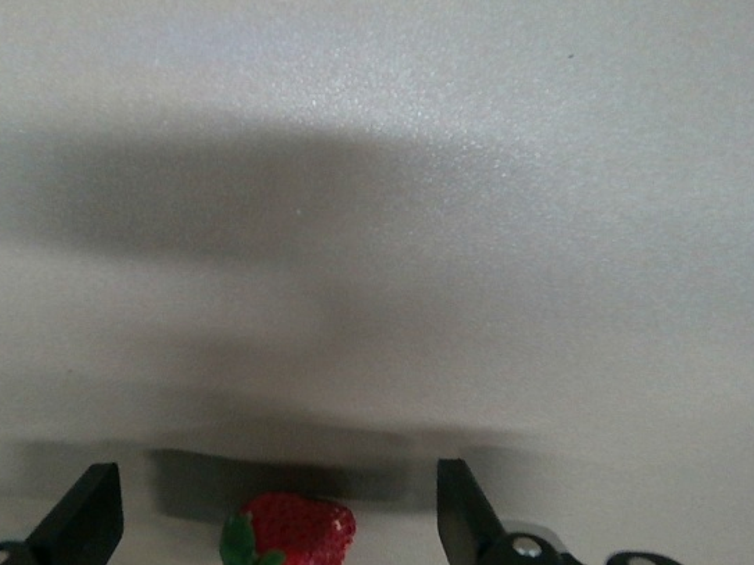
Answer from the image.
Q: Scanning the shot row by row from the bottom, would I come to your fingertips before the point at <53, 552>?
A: no
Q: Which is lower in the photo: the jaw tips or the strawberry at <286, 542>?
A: the strawberry at <286, 542>
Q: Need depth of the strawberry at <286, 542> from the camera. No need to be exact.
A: 5 inches
